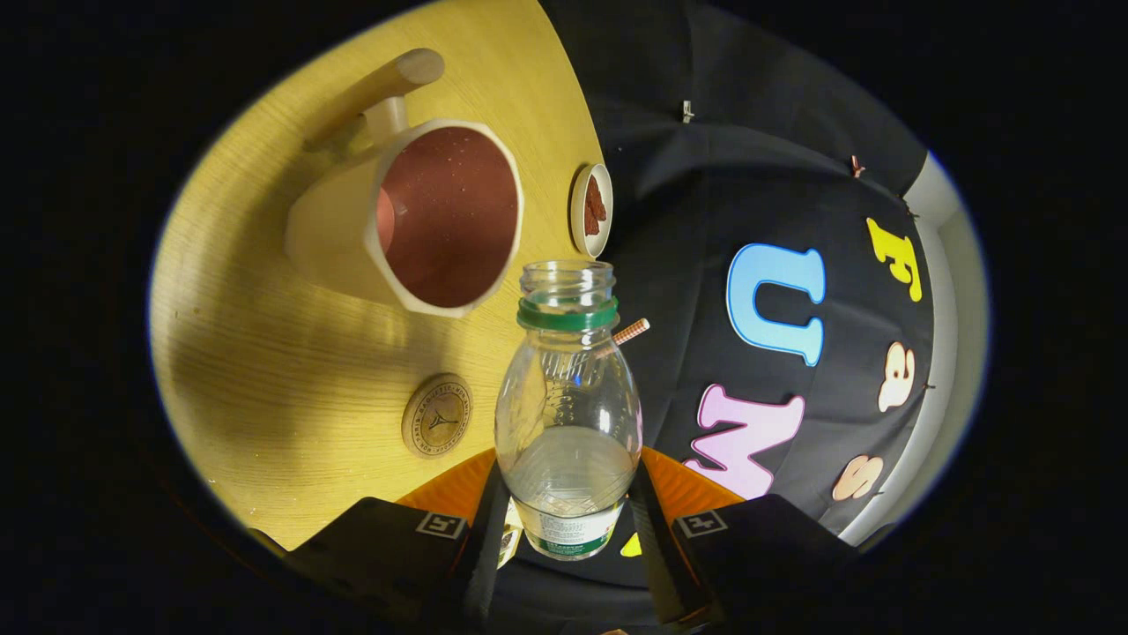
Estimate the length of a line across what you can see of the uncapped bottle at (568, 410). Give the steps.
Physical size ~ 5.3 cm
Opposite edges: (495, 410), (640, 410)
Apparent size = 640 - 495 = 145 px
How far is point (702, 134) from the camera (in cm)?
72.4
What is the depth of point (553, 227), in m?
0.415
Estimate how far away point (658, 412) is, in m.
0.626
